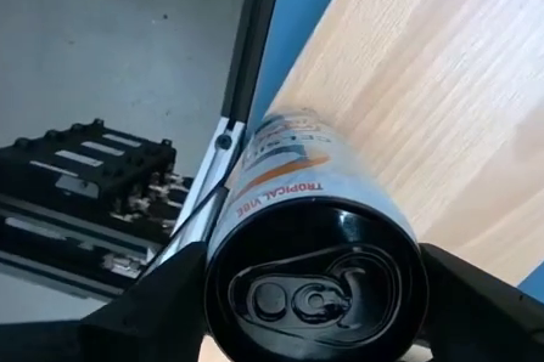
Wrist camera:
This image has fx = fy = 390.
Prompt: Give the horizontal offset in the image from the fingertips to the can. No need to be exact.
Response: 2 mm to the left

